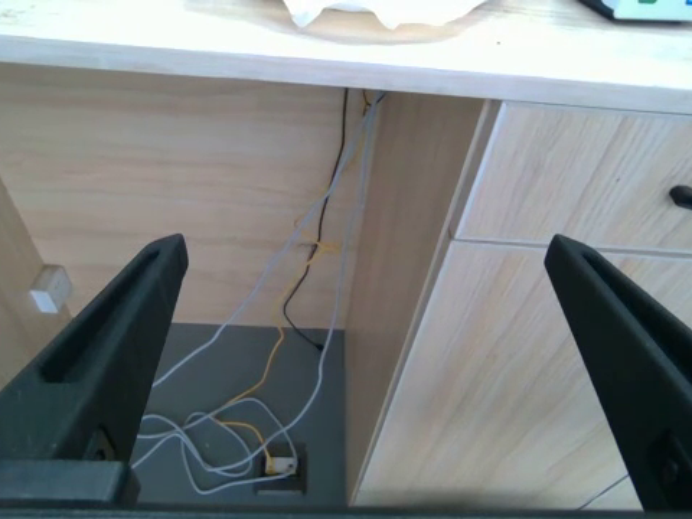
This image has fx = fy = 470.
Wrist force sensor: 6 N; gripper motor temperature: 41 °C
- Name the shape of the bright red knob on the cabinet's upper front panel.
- The knob on that panel is black, not bright red, and it looks rounded.
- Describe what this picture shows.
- A gripper faces a light wooden counter with a cabinet on the right and loose cables hanging down to a dark grey floor in the open space on the left.
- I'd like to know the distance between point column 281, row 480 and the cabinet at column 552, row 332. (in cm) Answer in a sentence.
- A string stretched from point column 281, row 480 to the cabinet at column 552, row 332 would measure 81.5 centimetres.
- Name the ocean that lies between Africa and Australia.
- The Indian Ocean lies between Africa and Australia.
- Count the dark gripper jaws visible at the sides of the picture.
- There are two gripper jaws.
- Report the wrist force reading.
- 6 N
